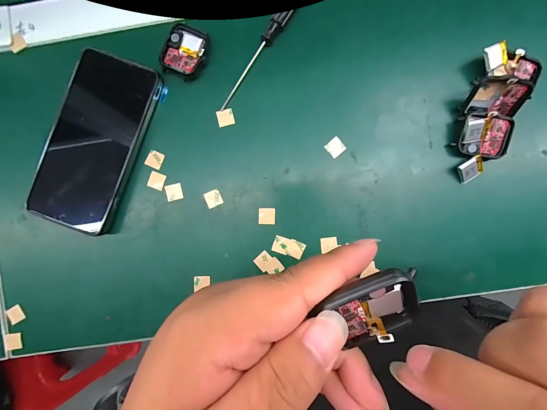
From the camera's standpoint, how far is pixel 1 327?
0.255m

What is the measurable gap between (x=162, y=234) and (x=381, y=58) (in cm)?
26.5

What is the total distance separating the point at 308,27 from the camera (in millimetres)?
244

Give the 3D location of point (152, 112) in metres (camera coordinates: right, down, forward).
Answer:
(-0.115, -0.087, 0.248)

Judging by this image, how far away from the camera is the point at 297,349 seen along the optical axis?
99mm

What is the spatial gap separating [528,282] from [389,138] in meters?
0.180

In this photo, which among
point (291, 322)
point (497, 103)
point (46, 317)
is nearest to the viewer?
point (291, 322)

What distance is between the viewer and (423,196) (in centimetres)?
24.4

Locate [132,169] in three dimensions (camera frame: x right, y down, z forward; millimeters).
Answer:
(-133, -33, 248)

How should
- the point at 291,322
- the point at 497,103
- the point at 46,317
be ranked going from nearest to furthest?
the point at 291,322, the point at 497,103, the point at 46,317

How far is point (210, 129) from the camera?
0.251 m

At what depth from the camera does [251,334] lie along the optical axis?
95 mm

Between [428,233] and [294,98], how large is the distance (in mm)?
178

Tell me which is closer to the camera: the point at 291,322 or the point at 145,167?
the point at 291,322

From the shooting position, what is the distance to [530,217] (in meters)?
0.240

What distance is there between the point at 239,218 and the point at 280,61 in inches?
5.98

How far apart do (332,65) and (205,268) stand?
0.227 meters

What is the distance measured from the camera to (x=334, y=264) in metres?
0.111

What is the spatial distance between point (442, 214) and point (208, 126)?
236 millimetres

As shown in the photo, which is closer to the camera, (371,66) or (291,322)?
(291,322)

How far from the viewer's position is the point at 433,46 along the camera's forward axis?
0.248 metres

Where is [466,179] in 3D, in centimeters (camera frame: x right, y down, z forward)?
(17.5, -2.3, 23.8)
